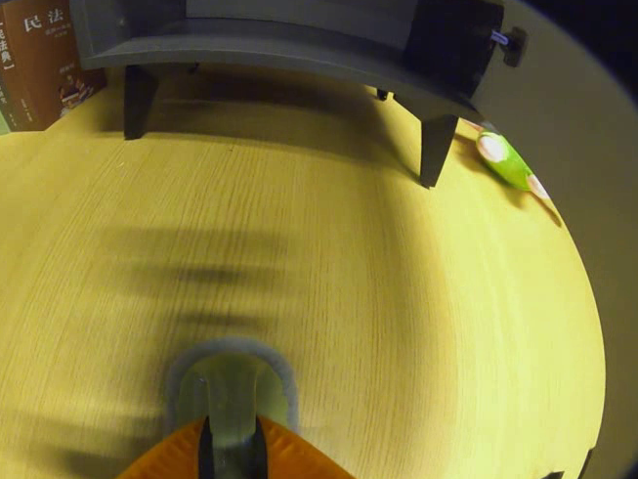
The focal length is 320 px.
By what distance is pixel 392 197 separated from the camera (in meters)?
0.30

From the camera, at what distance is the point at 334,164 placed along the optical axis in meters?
0.31

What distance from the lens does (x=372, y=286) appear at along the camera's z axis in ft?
0.76

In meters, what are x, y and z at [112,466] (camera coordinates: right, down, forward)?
(-0.108, 0.146, 0.107)

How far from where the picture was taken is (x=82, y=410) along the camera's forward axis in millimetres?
123

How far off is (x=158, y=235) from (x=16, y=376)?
0.16 metres

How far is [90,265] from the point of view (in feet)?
0.60

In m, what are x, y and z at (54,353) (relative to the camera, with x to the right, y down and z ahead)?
(-0.163, 0.078, 0.137)

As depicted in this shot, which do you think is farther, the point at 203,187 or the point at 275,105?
the point at 275,105

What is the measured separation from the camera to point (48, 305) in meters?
0.15

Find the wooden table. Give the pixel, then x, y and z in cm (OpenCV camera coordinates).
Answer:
(11, 279), at (-22.4, 2.3, 15.5)

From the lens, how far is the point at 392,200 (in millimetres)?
297

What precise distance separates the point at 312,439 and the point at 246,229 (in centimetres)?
17.1

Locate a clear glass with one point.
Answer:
[230,391]

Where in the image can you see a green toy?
(503, 159)

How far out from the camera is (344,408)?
17.1cm

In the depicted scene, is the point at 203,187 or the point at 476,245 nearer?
the point at 203,187

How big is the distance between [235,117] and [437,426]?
14.78 inches

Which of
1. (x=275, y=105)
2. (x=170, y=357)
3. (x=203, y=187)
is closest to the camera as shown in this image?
(x=170, y=357)

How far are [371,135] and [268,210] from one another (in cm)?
19.6
